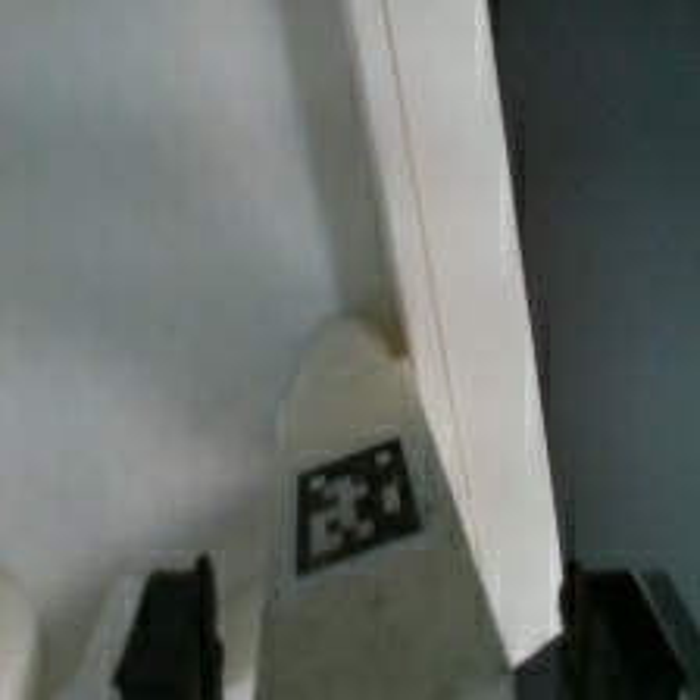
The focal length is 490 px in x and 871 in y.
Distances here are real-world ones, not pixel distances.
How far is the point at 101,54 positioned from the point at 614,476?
16.6cm

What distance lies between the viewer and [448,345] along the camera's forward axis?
0.392ft

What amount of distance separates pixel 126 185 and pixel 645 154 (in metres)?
0.15

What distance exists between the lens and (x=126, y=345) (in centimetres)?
13.7

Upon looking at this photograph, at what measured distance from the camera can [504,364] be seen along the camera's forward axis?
12.1 centimetres

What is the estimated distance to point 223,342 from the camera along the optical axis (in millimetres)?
140

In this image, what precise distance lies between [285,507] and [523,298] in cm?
6.5

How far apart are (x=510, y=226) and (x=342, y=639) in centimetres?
7.2

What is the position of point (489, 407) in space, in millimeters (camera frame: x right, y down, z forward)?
(33, 9, 123)

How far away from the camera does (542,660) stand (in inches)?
6.66

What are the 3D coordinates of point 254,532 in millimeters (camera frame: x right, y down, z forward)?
(-30, 32, 150)

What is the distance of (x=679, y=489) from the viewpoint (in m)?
0.17

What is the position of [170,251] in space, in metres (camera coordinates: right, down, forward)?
(-0.050, -0.014, 0.134)

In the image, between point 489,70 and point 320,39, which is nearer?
point 489,70

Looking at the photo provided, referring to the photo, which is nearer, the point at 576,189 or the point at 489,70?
the point at 489,70

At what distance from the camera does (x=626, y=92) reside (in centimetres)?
14.2

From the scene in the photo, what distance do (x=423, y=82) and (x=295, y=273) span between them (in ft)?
0.16

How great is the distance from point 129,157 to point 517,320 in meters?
0.10

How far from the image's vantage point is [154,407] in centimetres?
14.1

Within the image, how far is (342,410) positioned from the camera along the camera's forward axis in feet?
0.32

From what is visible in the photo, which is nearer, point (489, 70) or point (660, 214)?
point (489, 70)
